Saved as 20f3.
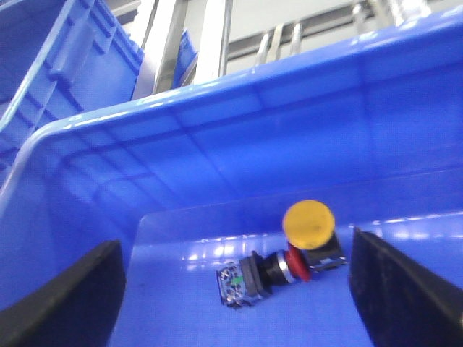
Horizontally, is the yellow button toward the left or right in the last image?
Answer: right
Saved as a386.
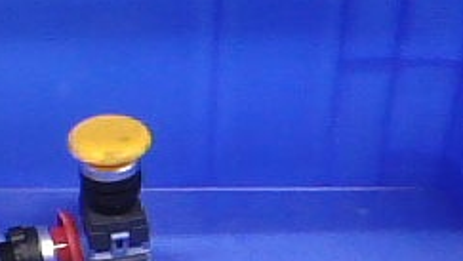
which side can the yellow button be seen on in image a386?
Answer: left
